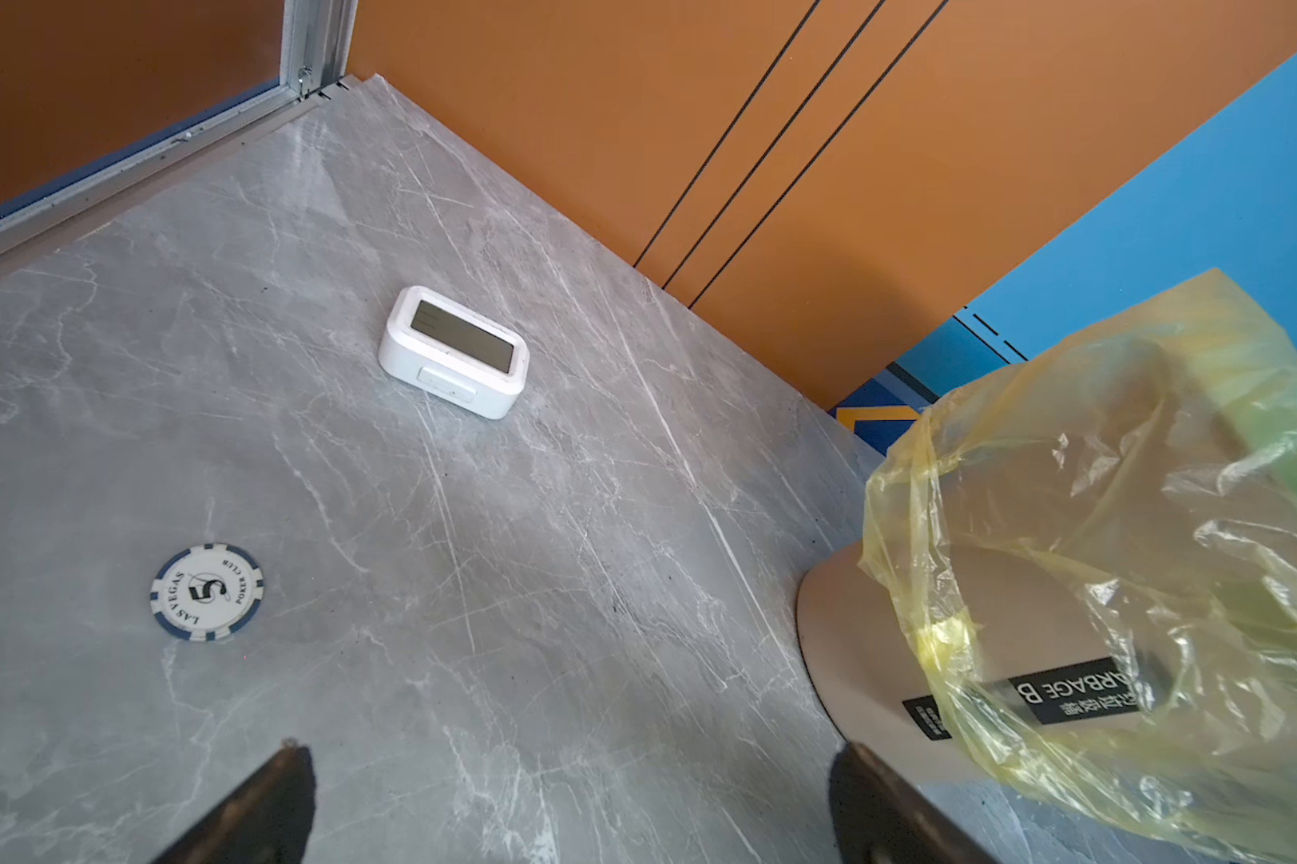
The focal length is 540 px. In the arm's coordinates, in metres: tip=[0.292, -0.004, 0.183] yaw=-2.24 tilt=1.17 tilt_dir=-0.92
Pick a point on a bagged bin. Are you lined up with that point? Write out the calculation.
Bagged bin: at (1139, 461)
Where the gripper would land if lowered straight down: (356, 847)
Gap right in the image ≈ 0.238 m
Gap up in the image ≈ 0.115 m
Image right, in the arm's axes = (cos(yaw), sin(yaw)) = (cos(-2.24), sin(-2.24)) = (-0.620, -0.784)
Image up, in the arm's axes = (-sin(yaw), cos(yaw)) = (0.784, -0.620)
Move = gap right * image right + gap up * image up = 0.238 * (-0.620, -0.784) + 0.115 * (0.784, -0.620) = (-0.057, -0.258) m
Target = tip + move = (0.292, -0.004) + (-0.057, -0.258) = (0.235, -0.262) m
Distance to move = sqrt((-0.057)^2 + (-0.258)^2) = 0.264 m
Lined up (within 0.02 m)? 0.264 >= 0.02, so no
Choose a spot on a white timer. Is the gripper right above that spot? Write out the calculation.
White timer: at (446, 350)
Where the gripper would land if lowered straight down: (356, 847)
Gap right in the image ≈ -0.007 m (measured in the arm's xy plane; from this camera angle, the point appears right of the landing spot)
Gap up in the image ≈ 0.231 m
Image right, in the arm's axes = (cos(yaw), sin(yaw)) = (cos(-2.24), sin(-2.24)) = (-0.620, -0.784)
Image up, in the arm's axes = (-sin(yaw), cos(yaw)) = (0.784, -0.620)
Move = gap right * image right + gap up * image up = -0.007 * (-0.620, -0.784) + 0.231 * (0.784, -0.620) = (0.185, -0.138) m
Target = tip + move = (0.292, -0.004) + (0.185, -0.138) = (0.477, -0.142) m
Distance to move = sqrt(0.185^2 + (-0.138)^2) = 0.231 m
Lined up (within 0.02 m)? 0.231 >= 0.02, so no
